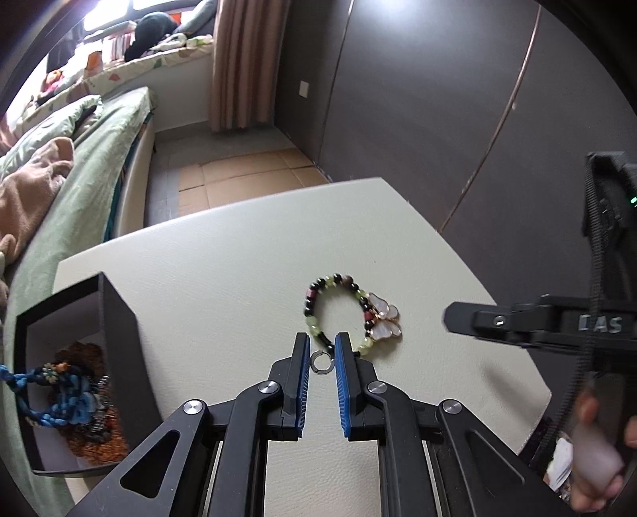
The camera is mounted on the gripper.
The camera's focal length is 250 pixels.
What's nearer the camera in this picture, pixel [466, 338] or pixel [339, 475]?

Pixel [339, 475].

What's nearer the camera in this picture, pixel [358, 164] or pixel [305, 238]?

Pixel [305, 238].

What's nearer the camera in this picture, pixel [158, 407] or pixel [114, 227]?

Pixel [158, 407].

